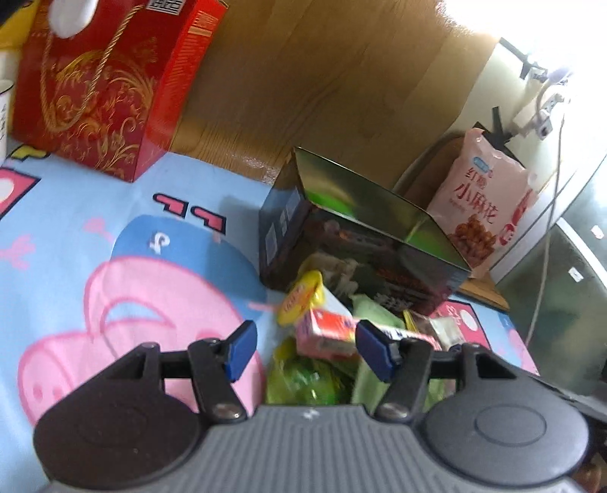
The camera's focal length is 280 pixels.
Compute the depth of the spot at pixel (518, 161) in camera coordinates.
~453 millimetres
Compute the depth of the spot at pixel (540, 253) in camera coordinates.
~533 millimetres
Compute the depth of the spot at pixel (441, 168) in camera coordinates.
~433 millimetres
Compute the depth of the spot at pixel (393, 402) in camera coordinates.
~64 millimetres
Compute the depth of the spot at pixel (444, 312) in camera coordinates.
~352 millimetres
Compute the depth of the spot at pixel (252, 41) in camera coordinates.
~262 millimetres
